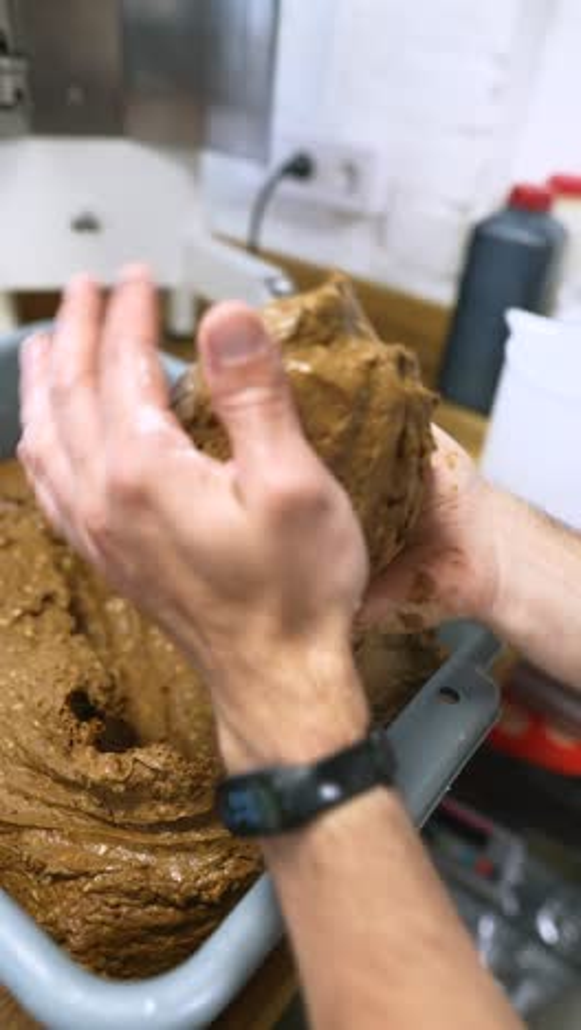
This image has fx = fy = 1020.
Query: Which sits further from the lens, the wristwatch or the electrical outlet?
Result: electrical outlet
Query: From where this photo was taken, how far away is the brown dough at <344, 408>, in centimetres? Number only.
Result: 44.8
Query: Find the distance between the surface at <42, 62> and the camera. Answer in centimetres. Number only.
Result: 83.3
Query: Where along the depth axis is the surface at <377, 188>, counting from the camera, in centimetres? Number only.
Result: 100.1
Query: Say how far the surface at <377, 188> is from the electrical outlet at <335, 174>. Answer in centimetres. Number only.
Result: 5.0
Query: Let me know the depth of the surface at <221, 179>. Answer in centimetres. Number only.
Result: 119.0
